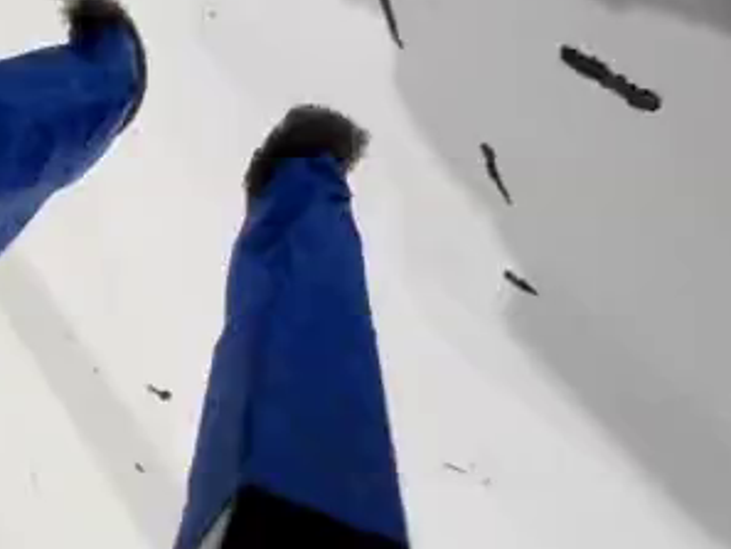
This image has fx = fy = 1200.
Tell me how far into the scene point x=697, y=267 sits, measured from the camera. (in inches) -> approximately 5.8 in
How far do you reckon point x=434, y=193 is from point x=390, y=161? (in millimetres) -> approximately 10 mm
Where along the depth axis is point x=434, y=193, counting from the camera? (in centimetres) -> approximately 17.6 cm
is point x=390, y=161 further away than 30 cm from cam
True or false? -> false
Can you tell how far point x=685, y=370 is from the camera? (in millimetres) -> approximately 153 mm
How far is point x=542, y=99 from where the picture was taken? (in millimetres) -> approximately 158 mm
